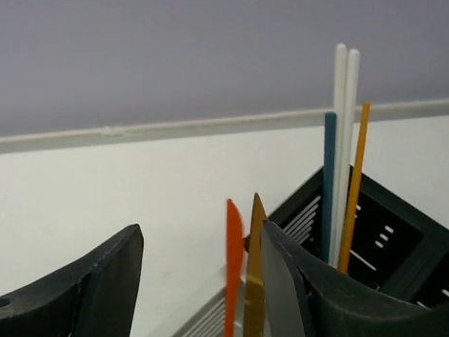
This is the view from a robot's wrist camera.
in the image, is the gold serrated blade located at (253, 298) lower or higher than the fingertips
Lower.
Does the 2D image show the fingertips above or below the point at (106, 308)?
Above.
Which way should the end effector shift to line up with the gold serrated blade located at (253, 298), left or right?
Right.
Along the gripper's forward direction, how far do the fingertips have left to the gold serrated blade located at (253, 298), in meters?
0.014 meters.
